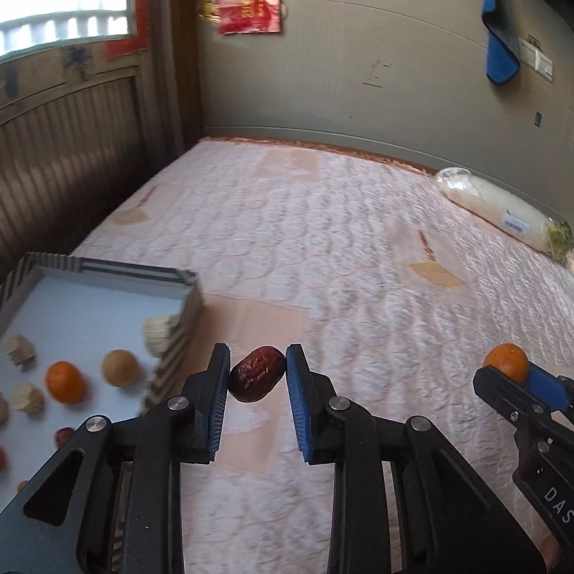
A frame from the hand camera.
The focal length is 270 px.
Does the dark red date near [255, 375] measure less than 30mm from side to side? Return a boolean.
=> true
Tell me how far it is between the dark red date near [255, 375] and the small orange near [64, 379]. Answer in mm.
=> 142
What distance separates the striped tray from the camera? Answer in mm.
=> 221
The dark red date near [255, 375] — real length? Answer in mm.
=> 28
